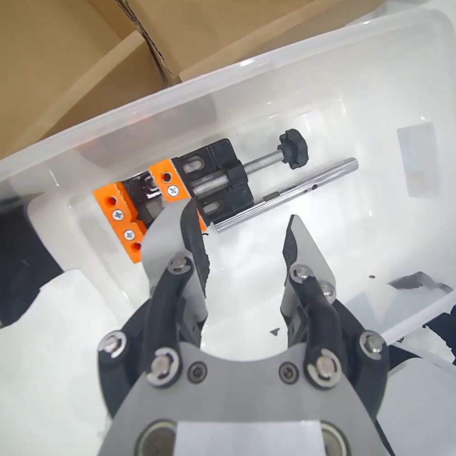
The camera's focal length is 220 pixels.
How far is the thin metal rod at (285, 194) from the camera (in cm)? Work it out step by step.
Physical span ≈ 15.4 cm
Endpoints: (216, 227), (357, 161)
Span in the image = √((357 − 216)² + (227 − 161)²) = 156 px
Depth = focal length × physical span / span in the image = 220 × 15.4 / 156 = 21.7 cm
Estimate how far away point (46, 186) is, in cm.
13.3
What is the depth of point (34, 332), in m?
0.20
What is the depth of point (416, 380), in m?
0.36
